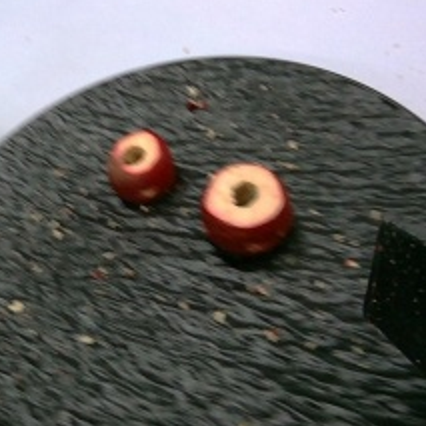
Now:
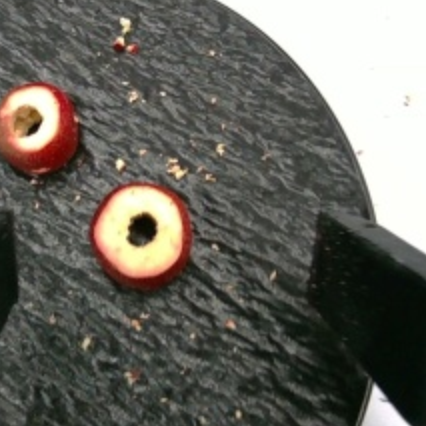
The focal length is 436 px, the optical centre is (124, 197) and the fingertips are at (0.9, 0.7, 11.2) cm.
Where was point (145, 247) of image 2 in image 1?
[250, 206]
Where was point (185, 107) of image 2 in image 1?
[255, 130]
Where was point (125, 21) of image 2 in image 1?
[192, 90]
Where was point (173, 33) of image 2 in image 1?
[232, 88]
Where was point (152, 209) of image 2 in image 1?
[249, 177]
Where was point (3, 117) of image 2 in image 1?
[115, 156]
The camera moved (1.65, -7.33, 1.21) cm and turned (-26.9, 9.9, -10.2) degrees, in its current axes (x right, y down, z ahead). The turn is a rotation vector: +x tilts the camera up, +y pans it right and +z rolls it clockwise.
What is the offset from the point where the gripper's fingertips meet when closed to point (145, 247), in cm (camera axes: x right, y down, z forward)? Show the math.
Match in image 1: (250, 206)
Lens distortion: small
Corrected for the turn = (250, 206) rotated by (26.9, -9.9, 10.2) degrees = (194, 9)
Shift in y = 9 - 247 = -238 px
Pixels from centre = 9 - 197 = -188 px
Depth = (focal length × move down - pixels from centre × move ahead) / shift = (436 × (-7.33) - (-188) × 1.21) / (-238) = (-3195.88 - (-227.48)) / (-238) = -2968.4 / (-238) = 12.5 cm
Right of the camera = (x - centre x) × depth / focal length = (145 - 124) × 12.5 / 436 = 0.6 cm
Down from the camera = (y - centre y) × depth / focal length = (247 - 197) × 12.5 / 436 = 1.4 cm
Offset = (right, down, depth) - fingertips = (0.6, 1.4, 12.5) - (0.9, 0.7, 11.2) = (-0.3, 0.7, 1.3) cm
Between the fingers? maybe
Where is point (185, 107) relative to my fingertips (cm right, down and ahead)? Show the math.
Match in image 1: (255, 130)
Lens distortion: small
Corrected for the turn = (255, 130) rotated by (26.9, -9.9, 10.2) degrees = (224, -82)
Shift in y = -82 - 107 = -189 px
Pixels from centre = -82 - 197 = -279 px
Depth = (focal length × move down - pixels from centre × move ahead) / shift = (436 × (-7.33) - (-279) × 1.21) / (-189) = (-3195.88 - (-337.59)) / (-189) = -2858.29 / (-189) = 15.1 cm
Right of the camera = (x - centre x) × depth / focal length = (185 - 124) × 15.1 / 436 = 2.1 cm
Down from the camera = (y - centre y) × depth / focal length = (107 - 197) × 15.1 / 436 = -3.1 cm
Offset = (right, down, depth) - fingertips = (2.1, -3.1, 15.1) - (0.9, 0.7, 11.2) = (1.2, -3.8, 3.9) cm
Between the fingers? no
